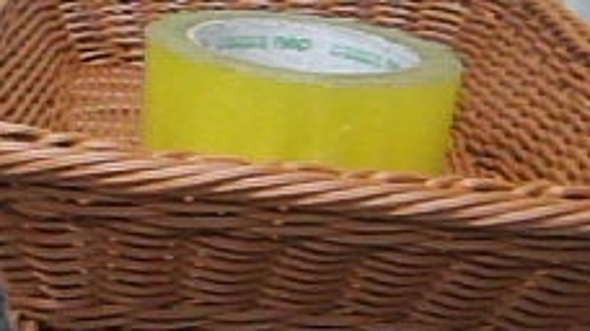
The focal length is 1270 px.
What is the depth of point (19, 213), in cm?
31.7
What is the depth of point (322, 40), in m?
0.487
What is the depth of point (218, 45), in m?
0.476
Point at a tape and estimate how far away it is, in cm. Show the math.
Pixel: (265, 86)
Edge pixels: (146, 75), (452, 102)
Size in pixels = sqrt((452 - 146)^2 + (102 - 75)^2) = 307 px
Real size: about 10.3 cm
Depth = focal length * real size / size in pixels = 1270 * 10.3 / 307 = 42.6 cm
